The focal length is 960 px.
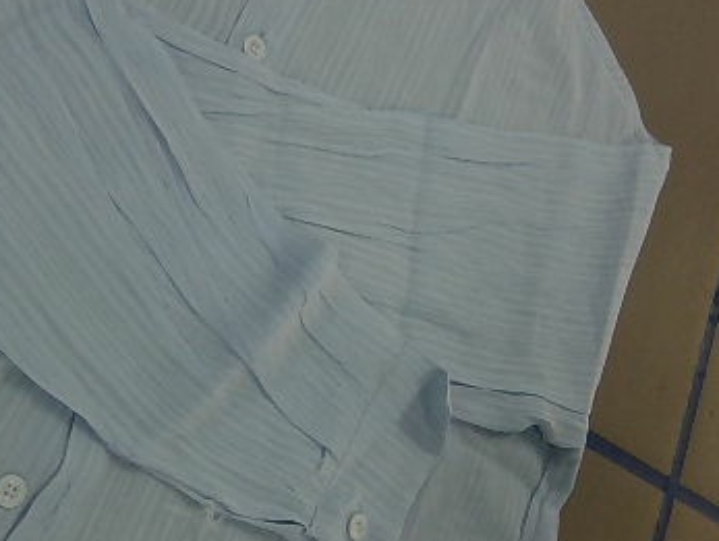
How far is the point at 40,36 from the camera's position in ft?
1.216

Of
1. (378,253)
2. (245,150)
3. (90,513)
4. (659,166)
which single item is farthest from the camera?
(659,166)

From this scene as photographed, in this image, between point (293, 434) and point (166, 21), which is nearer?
point (166, 21)

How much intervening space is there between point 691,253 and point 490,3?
0.224m

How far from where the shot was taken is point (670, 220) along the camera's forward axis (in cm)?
63.8

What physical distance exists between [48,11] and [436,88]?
0.212 meters

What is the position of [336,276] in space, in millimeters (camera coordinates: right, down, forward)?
(-11, 3, 456)

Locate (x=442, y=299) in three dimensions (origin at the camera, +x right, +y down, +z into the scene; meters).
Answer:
(0.042, 0.015, 0.502)

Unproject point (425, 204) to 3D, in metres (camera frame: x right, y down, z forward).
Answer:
(0.033, -0.034, 0.501)

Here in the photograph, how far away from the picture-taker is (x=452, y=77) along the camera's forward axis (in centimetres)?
51.9

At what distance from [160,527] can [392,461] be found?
0.127m

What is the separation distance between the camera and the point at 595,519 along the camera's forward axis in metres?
0.576

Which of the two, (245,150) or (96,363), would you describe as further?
(245,150)

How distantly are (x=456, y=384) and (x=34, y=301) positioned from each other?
0.231 metres

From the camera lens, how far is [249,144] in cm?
43.4

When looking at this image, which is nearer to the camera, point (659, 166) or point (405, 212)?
point (405, 212)

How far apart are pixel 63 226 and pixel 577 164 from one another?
319 mm

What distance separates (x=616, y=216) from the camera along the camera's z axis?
586 mm

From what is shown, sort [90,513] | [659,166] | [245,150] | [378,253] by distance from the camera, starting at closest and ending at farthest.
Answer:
[90,513] → [245,150] → [378,253] → [659,166]

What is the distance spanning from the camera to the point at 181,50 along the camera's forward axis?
0.413m

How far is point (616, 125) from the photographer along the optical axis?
604 millimetres

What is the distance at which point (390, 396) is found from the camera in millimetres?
473

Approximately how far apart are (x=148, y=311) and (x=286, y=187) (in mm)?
93
